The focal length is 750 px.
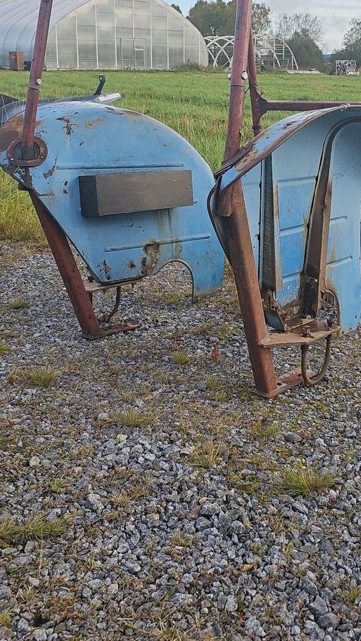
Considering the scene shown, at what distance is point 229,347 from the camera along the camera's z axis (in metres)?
3.96

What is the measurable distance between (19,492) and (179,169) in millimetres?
2075

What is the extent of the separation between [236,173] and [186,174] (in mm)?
1354

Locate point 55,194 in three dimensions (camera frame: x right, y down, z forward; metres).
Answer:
(-0.61, -0.62, 3.68)

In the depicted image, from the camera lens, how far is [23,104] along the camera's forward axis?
763cm

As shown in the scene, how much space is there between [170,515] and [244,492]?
27cm

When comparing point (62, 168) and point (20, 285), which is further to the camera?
point (20, 285)

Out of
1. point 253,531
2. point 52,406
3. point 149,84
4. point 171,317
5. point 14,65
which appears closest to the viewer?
point 253,531

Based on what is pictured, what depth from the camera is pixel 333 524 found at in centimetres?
242

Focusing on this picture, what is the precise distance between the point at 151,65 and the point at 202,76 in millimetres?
3698

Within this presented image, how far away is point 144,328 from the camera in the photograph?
430cm

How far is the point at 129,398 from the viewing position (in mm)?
3337

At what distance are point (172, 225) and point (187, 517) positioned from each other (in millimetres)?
1960

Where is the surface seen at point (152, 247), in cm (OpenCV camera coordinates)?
(-15, -40, 403)

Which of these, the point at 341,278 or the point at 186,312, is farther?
the point at 186,312

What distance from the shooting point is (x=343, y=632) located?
1.98 metres

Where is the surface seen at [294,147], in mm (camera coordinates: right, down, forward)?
(488, -740, 3144)

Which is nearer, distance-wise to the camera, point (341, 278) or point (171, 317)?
point (341, 278)

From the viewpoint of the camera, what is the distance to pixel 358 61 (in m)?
47.6

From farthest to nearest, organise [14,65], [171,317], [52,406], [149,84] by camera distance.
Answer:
[149,84] → [14,65] → [171,317] → [52,406]

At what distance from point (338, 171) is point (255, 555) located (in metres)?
1.84

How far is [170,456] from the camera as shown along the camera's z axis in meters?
2.83

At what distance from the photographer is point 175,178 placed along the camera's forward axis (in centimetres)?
396
